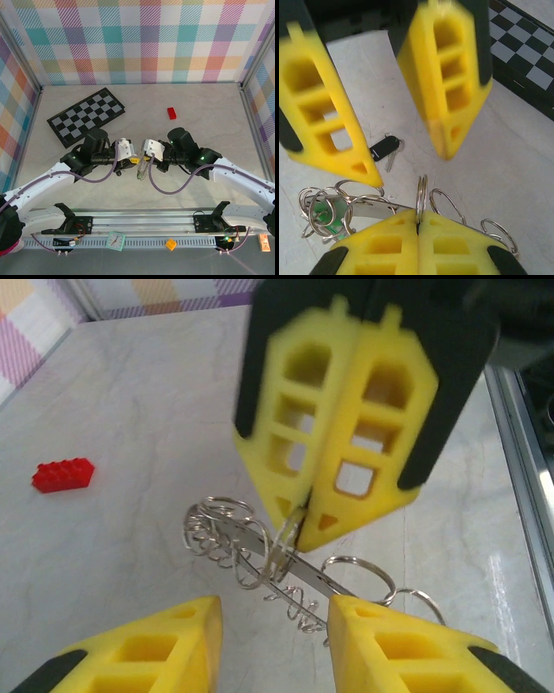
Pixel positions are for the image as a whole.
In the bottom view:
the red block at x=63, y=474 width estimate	4cm.
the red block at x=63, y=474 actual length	7cm.
